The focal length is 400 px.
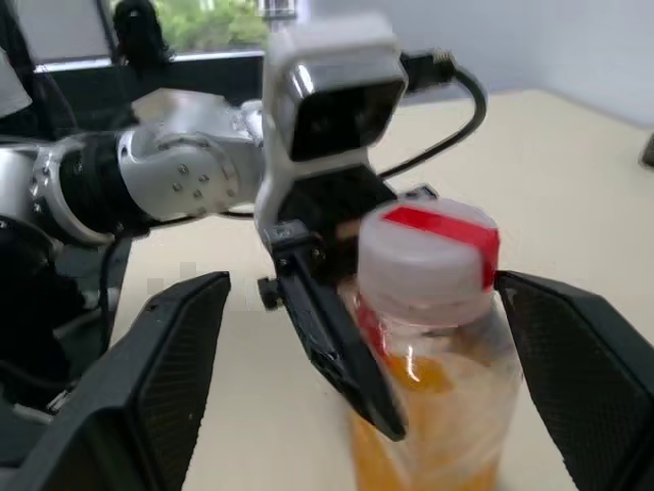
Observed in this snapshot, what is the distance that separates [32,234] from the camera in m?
0.25

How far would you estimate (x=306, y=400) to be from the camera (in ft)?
0.85

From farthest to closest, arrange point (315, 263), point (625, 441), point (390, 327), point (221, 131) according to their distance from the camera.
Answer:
point (221, 131) > point (315, 263) > point (390, 327) > point (625, 441)

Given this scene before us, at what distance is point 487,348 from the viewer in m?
0.12

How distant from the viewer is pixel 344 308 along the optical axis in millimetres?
136

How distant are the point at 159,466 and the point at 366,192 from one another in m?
0.13

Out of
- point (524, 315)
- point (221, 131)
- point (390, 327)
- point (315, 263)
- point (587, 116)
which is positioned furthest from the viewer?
point (587, 116)

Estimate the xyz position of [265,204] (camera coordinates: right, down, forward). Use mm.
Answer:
(-25, -20, 184)

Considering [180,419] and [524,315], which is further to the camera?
[524,315]

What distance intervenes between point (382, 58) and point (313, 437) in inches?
8.10

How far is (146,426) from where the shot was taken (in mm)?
60

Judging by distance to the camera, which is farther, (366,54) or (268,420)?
(268,420)

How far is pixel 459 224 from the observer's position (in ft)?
0.36

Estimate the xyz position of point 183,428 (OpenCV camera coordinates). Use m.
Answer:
(-0.024, 0.032, 0.071)

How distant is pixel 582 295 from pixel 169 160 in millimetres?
210

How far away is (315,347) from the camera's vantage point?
0.446 feet

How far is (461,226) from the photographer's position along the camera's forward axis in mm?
110

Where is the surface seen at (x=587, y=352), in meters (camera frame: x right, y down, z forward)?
(0.046, 0.018, 0.069)

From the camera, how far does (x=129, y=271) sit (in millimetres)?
378

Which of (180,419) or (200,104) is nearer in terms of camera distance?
(180,419)

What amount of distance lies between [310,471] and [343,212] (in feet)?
0.50

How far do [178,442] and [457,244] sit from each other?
77 mm
